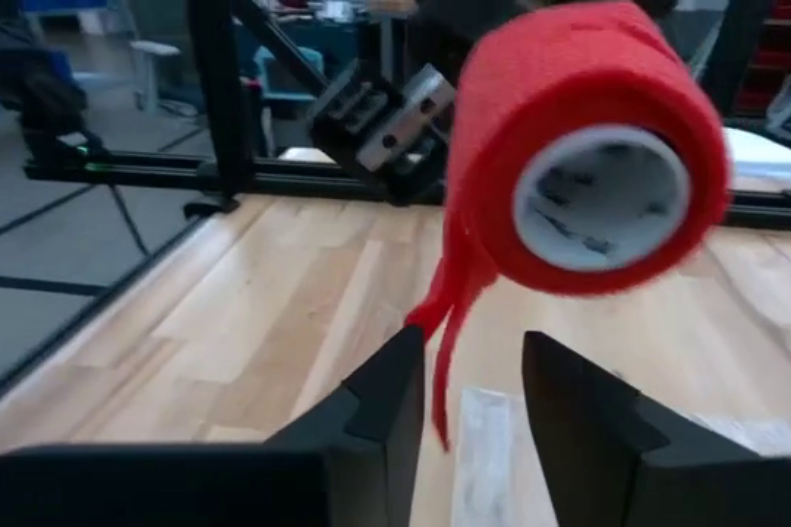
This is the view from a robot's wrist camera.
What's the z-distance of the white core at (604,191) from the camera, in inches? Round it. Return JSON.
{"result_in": 3}
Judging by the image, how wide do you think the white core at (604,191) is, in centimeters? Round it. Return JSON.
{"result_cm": 3}
